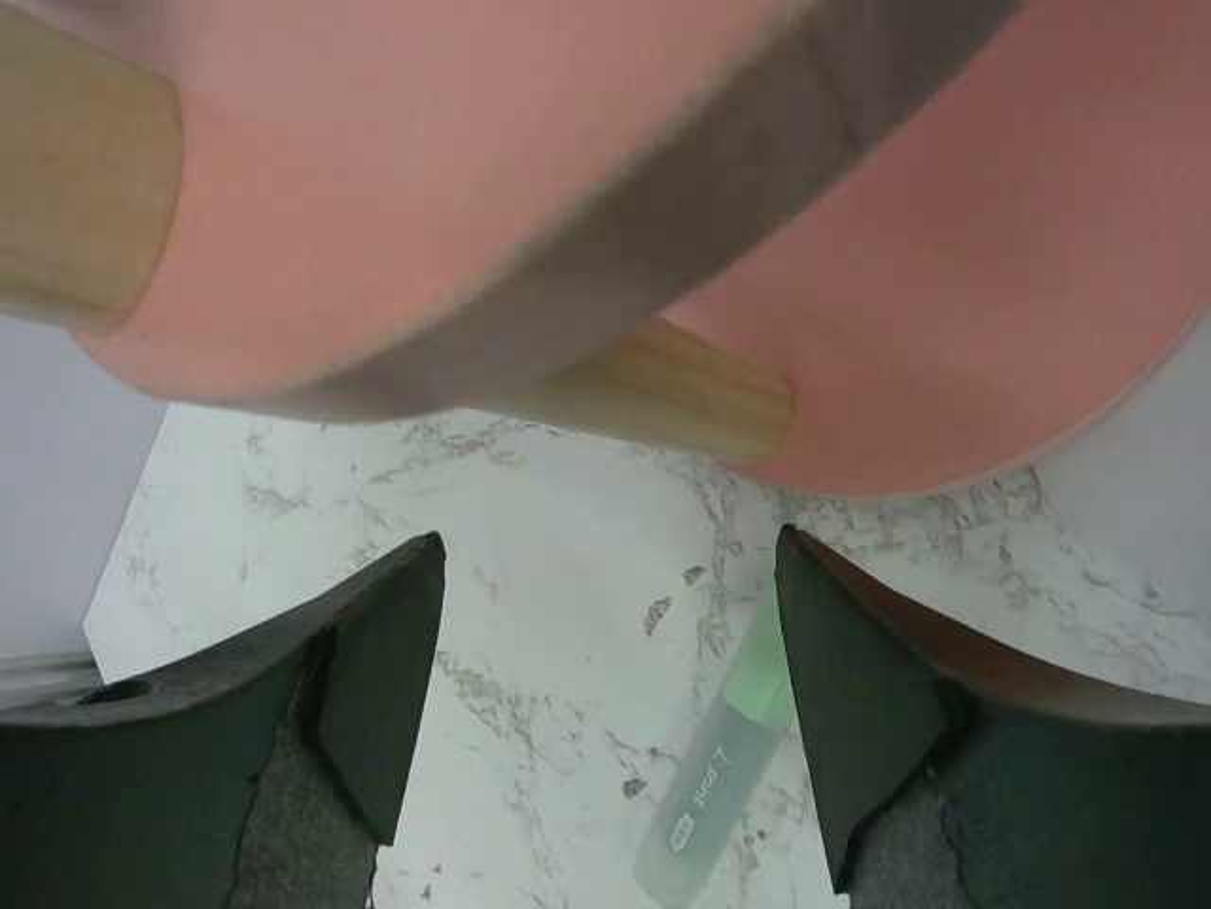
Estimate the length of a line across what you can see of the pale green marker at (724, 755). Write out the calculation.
True span ≈ 2.4 cm
Opposite edges: (693, 739), (762, 775)
Apparent span = sqrt((762 - 693)^2 + (775 - 739)^2) = 78 px
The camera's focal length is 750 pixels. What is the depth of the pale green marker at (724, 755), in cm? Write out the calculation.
Depth = focal length * true span / apparent span = 750 * 2.4 / 78 = 23.1 cm
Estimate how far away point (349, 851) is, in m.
0.097
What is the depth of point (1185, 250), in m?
0.162
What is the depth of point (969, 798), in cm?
6.8
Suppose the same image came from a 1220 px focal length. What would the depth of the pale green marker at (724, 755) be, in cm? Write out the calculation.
Depth = focal length * true span / apparent span = 1220 * 2.4 / 78 = 37.5 cm
